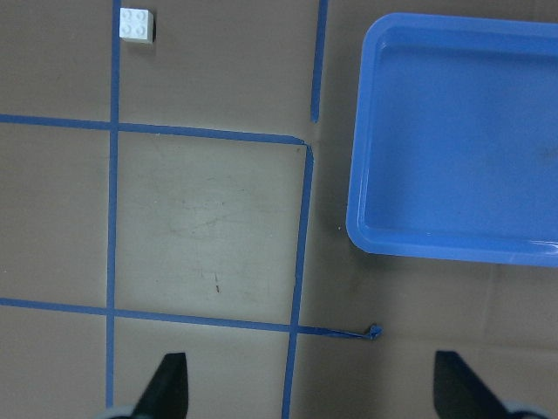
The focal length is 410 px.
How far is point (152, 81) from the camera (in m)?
0.47
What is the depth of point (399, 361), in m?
0.50
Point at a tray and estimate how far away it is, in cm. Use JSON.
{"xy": [454, 169], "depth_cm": 47.1}
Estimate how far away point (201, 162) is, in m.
0.48
